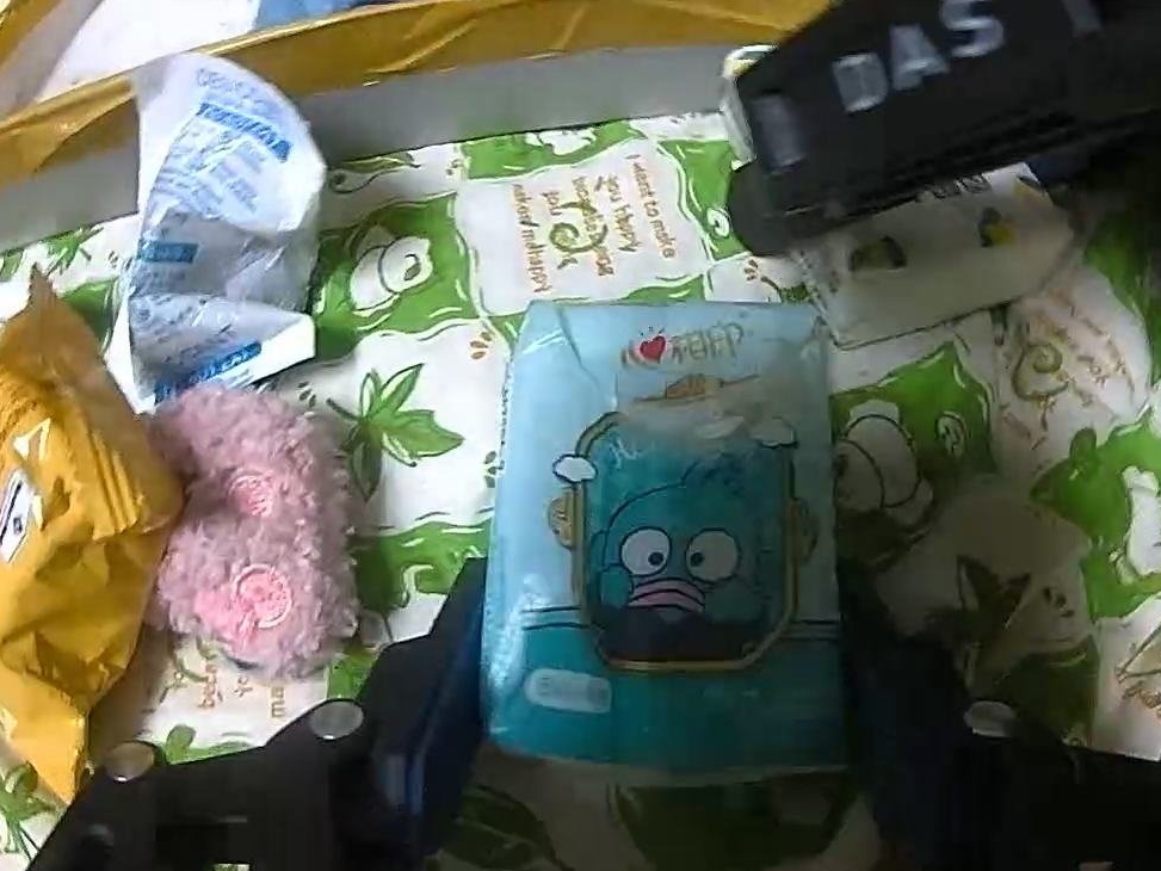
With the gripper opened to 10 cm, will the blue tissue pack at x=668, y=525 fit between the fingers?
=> Yes.
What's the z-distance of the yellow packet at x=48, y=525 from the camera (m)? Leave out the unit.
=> 0.077
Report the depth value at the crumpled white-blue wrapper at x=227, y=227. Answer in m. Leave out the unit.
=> 0.119
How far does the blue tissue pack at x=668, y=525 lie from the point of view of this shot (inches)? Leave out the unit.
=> 4.0
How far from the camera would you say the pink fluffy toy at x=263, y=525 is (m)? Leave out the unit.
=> 0.100
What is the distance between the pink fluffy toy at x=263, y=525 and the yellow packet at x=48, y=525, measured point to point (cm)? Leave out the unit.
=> 3.6
